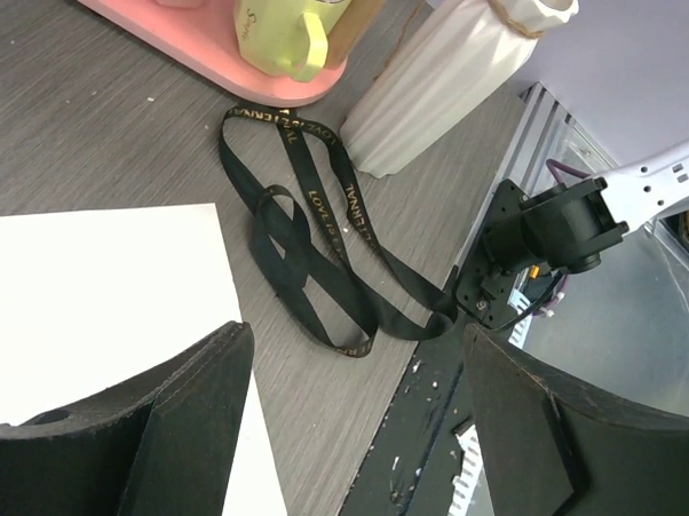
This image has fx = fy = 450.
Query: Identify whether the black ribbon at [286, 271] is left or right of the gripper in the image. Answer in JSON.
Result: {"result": "left"}
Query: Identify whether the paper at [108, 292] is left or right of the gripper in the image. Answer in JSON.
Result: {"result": "left"}
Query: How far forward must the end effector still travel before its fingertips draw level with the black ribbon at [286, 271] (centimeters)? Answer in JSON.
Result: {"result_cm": 18.6}
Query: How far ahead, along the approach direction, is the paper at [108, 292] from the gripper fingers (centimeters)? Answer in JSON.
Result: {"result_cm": 12.8}
